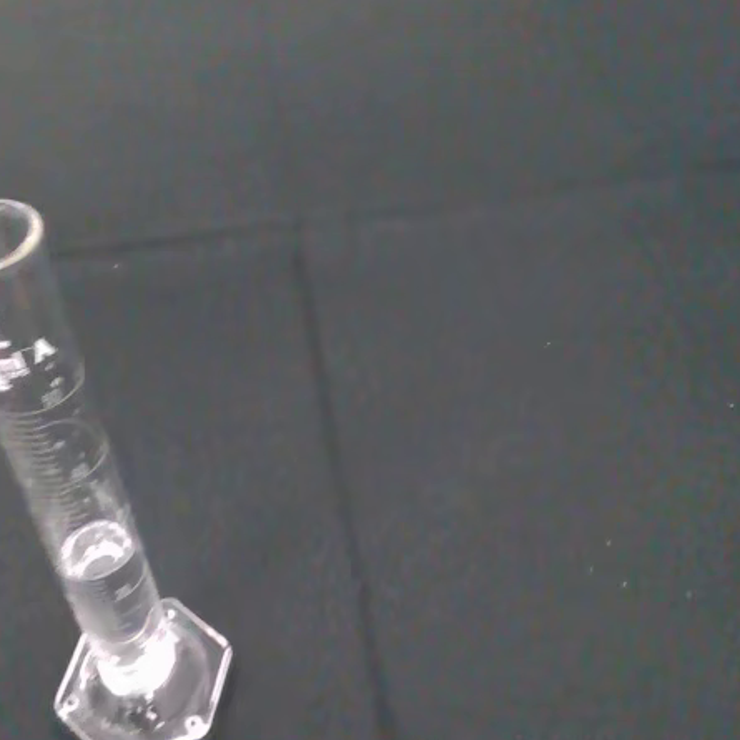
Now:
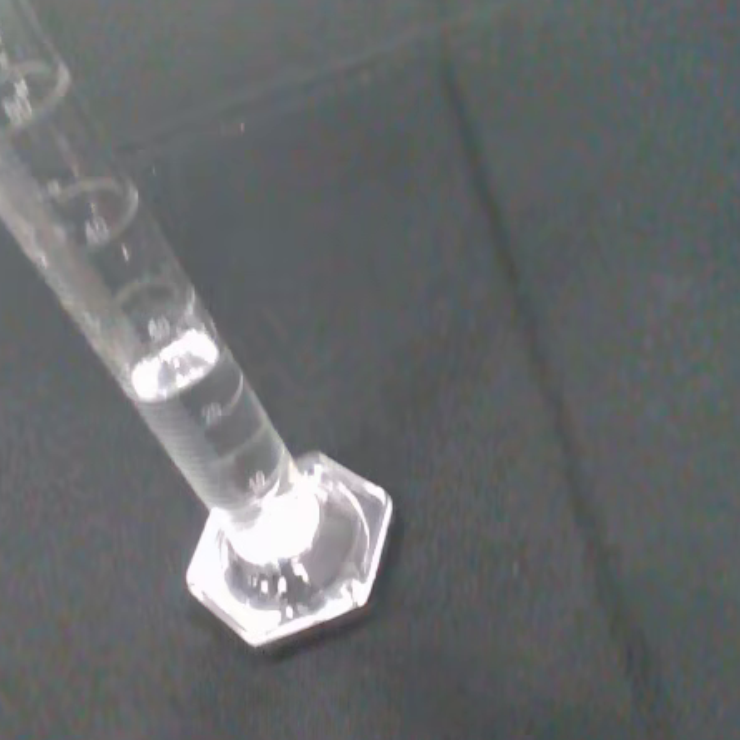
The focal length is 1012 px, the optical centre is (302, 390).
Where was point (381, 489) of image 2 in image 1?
[223, 637]
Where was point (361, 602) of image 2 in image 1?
[201, 736]
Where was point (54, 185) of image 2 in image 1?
[59, 444]
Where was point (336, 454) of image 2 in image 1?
[189, 601]
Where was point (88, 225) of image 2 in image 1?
[76, 469]
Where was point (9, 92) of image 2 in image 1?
[48, 388]
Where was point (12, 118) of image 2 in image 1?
[45, 405]
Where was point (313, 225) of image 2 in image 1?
[176, 380]
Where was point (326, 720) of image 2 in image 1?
out of view
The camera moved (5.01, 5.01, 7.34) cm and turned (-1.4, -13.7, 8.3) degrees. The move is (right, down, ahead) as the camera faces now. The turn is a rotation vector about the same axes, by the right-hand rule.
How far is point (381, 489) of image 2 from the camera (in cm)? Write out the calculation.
Match in image 1: (223, 637)
Lens distortion: small
With the camera's turn undone = (223, 637) rotated by (1.4, 13.7, -8.3) degrees = (501, 605)
Parallax in x = 501 − 381 = 120 px
Pixels from centre = 501 − 302 = 199 px
Depth = (focal length × move right − pixels from centre × move ahead) / parallax = (1012 × 5.01 − 199 × 7.34) / 120 = (5070.12 − 1460.66) / 120 = 3609.46 / 120 = 30.1 cm
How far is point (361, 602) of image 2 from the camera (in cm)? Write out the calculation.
Match in image 1: (201, 736)
Lens distortion: small
With the camera's turn undone = (201, 736) rotated by (1.4, 13.7, -8.3) degrees = (493, 705)
Parallax in x = 493 − 361 = 132 px
Pixels from centre = 493 − 302 = 191 px
Depth = (focal length × move right − pixels from centre × move ahead) / parallax = (1012 × 5.01 − 191 × 7.34) / 132 = (5070.12 − 1401.94) / 132 = 3668.18 / 132 = 27.8 cm
